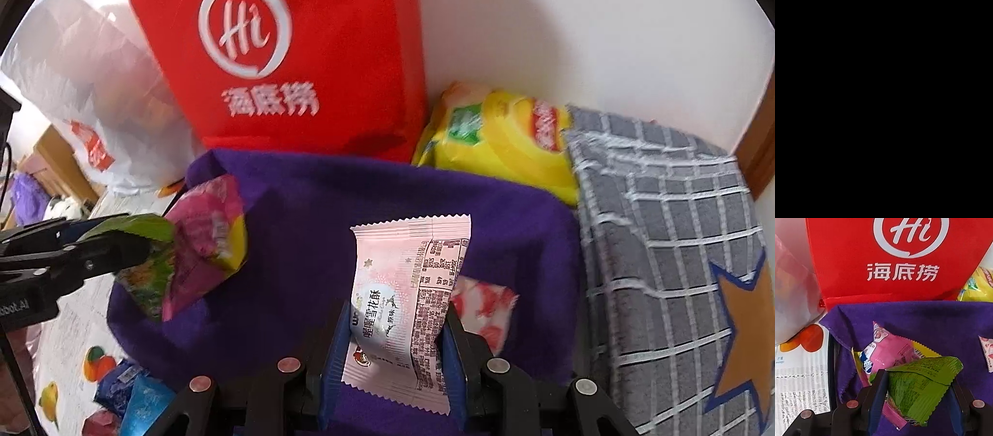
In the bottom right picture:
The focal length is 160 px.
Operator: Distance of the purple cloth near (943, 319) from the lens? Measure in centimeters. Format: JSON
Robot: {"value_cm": 25.9}
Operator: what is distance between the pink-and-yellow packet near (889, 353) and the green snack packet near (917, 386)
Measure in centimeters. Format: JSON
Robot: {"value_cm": 7.1}
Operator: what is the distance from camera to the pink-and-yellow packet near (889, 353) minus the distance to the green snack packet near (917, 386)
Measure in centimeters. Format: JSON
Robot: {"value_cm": 6.9}
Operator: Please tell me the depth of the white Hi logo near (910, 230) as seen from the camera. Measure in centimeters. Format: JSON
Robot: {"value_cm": 15.1}
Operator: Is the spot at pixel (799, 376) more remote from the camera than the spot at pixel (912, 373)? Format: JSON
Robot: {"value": true}
